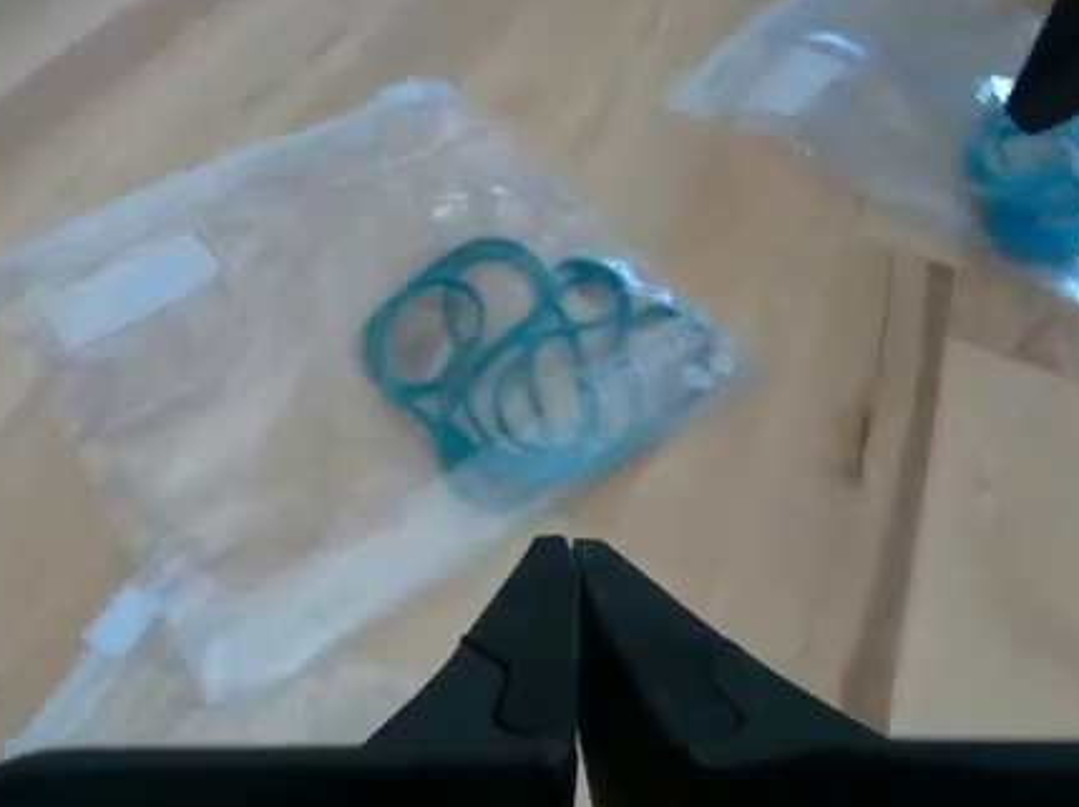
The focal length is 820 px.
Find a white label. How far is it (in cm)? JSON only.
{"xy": [167, 267], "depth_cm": 23.0}
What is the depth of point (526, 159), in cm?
26.9
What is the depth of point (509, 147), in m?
0.272
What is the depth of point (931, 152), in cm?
29.0
